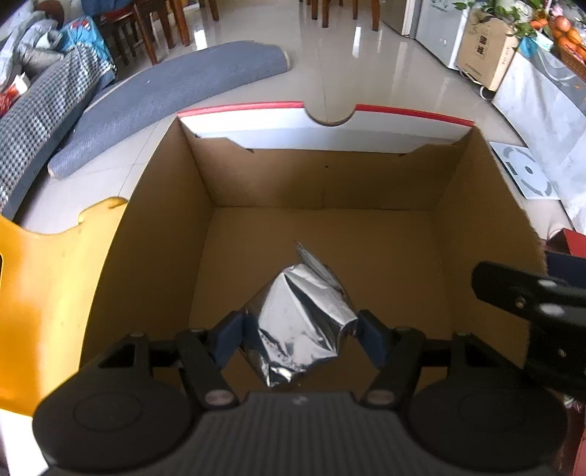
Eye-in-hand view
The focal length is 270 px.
**Question:** Determine whether the spot at (310, 358) or the spot at (160, 351) is closer to the camera.
**Answer:** The spot at (160, 351)

**Question:** I need to know: is the spot at (477, 135) over 4 inches from the camera? (Y/N)
**Answer:** Y

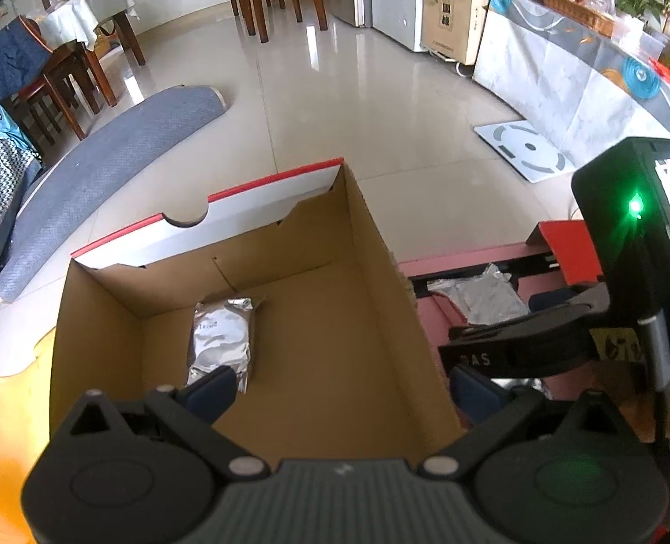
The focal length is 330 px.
**Question:** Determine whether the spot at (246, 128) or the spot at (462, 231) is closer to the camera.
**Answer:** The spot at (462, 231)

**Question:** I need to know: is the spot at (340, 94) over 86 inches from the camera? (Y/N)
**Answer:** N

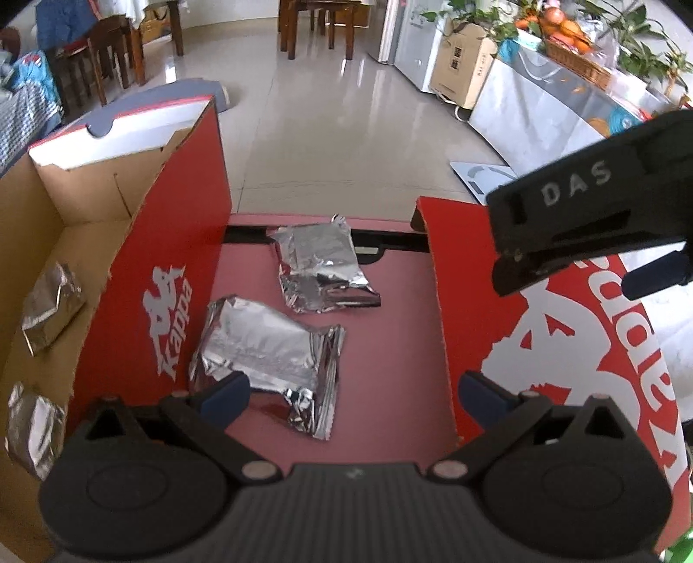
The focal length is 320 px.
**Question:** Determine whether the spot at (209, 38) or the spot at (170, 189) is closer to the camera.
**Answer:** The spot at (170, 189)

**Question:** I need to know: is the spot at (462, 322) over 20 inches from the camera? (Y/N)
**Answer:** N

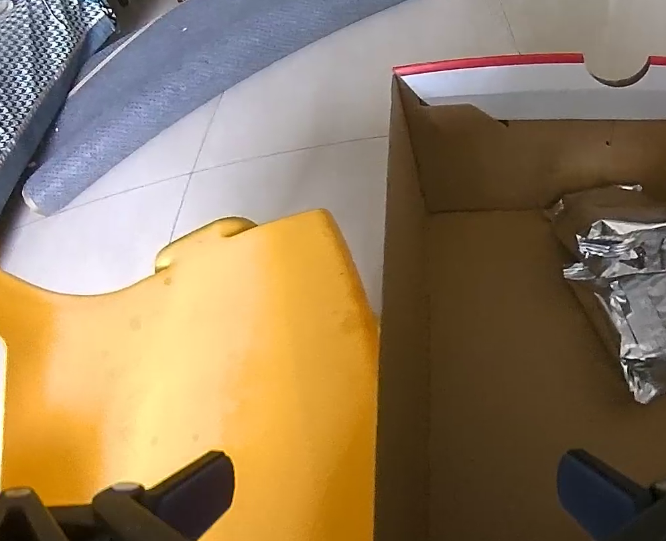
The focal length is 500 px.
**Question:** Determine whether the spot at (404, 6) or the spot at (291, 158) is closer to the camera.
**Answer:** The spot at (291, 158)

**Question:** I need to know: is the spot at (117, 223) over 16 inches from the camera? (Y/N)
**Answer:** Y

